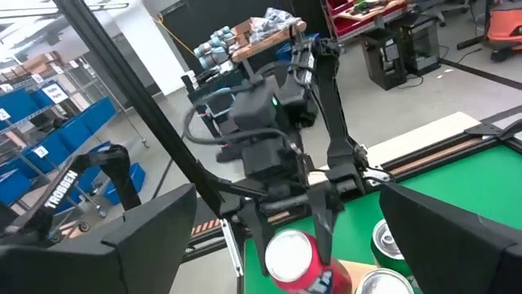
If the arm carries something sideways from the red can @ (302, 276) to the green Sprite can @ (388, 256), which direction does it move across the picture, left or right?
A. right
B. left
A
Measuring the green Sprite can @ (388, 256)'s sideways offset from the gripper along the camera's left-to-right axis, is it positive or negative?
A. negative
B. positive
B
